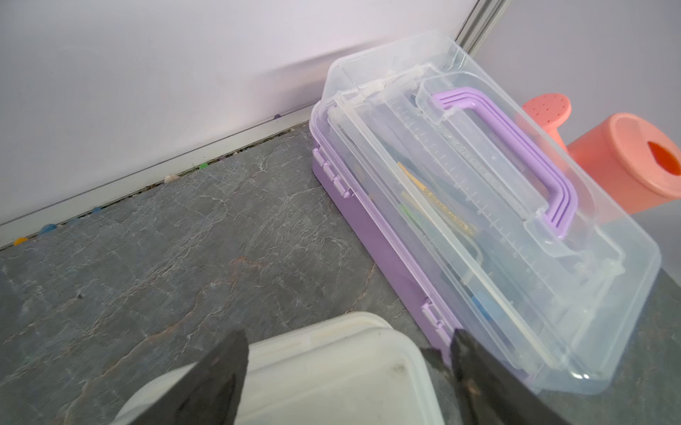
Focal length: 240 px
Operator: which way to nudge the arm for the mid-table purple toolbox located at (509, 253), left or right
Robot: right
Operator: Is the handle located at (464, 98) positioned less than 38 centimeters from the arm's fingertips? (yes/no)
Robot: yes
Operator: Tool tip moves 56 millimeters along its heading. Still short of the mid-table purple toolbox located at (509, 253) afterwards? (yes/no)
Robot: yes
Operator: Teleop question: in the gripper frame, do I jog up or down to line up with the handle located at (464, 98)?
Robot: up
